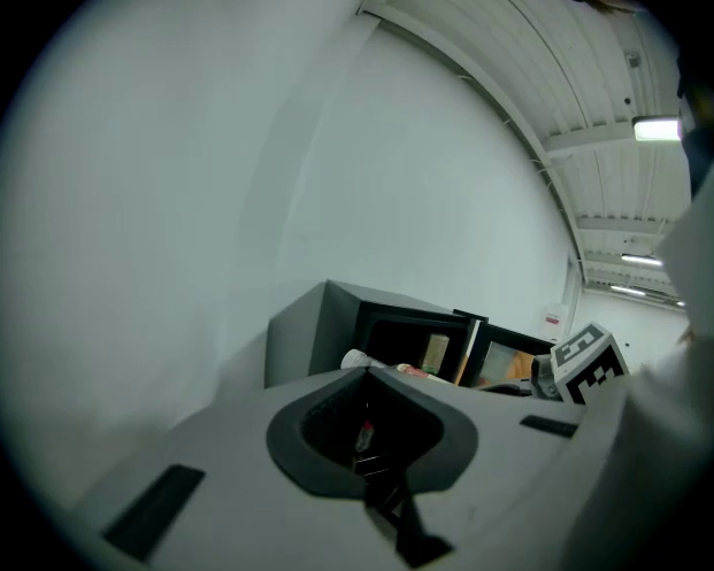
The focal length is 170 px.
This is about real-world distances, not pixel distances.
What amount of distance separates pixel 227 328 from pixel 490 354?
2.578ft

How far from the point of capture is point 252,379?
523mm

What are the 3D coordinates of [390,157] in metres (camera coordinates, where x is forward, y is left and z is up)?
(0.631, -0.137, 0.544)

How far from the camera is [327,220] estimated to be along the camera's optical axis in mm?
592

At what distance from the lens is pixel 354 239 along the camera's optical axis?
63.7 cm

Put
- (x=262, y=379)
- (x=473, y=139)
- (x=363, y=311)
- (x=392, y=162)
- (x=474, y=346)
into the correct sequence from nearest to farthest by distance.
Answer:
(x=363, y=311) < (x=474, y=346) < (x=262, y=379) < (x=392, y=162) < (x=473, y=139)

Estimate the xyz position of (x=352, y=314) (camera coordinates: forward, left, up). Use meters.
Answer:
(0.330, 0.009, -0.055)

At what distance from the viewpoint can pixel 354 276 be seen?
2.165 ft

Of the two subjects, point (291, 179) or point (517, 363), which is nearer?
point (517, 363)

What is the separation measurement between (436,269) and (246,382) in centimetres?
92.8

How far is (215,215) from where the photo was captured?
0.362 meters

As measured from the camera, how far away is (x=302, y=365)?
2.114 ft

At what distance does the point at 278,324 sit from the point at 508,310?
1592mm

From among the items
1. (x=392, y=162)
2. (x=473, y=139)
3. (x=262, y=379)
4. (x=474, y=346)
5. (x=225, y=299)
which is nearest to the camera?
(x=474, y=346)

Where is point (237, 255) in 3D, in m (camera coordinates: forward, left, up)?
(0.466, 0.362, 0.090)

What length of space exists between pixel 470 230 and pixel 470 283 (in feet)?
1.001

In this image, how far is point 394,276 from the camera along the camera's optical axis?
719mm

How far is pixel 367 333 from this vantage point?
0.318m

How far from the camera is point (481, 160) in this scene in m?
0.816

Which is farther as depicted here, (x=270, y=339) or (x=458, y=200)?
(x=458, y=200)

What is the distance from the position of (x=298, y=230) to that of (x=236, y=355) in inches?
18.62

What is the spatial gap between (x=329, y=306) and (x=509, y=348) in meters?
0.513

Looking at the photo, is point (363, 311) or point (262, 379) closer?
point (363, 311)
